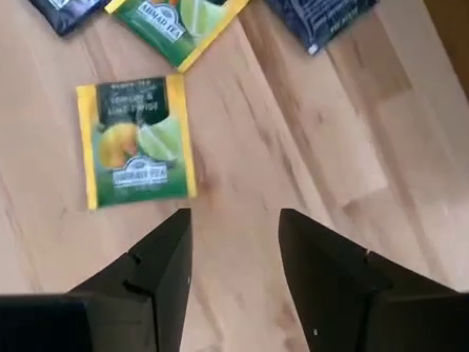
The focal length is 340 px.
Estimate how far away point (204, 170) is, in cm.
21.2
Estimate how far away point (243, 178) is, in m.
0.212
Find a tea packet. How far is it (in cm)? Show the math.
Position in the image: (134, 120)
Edge pixels: (128, 81), (142, 199)
Size in pixels = sqrt((142 - 128)**2 + (199 - 81)**2) = 119 px
Real size ~ 7.3 cm
Distance = focal length * real size / size in pixels = 340 * 7.3 / 119 = 20.9 cm
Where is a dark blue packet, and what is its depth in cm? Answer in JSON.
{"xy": [319, 0], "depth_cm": 22.1}
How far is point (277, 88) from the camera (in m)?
0.219
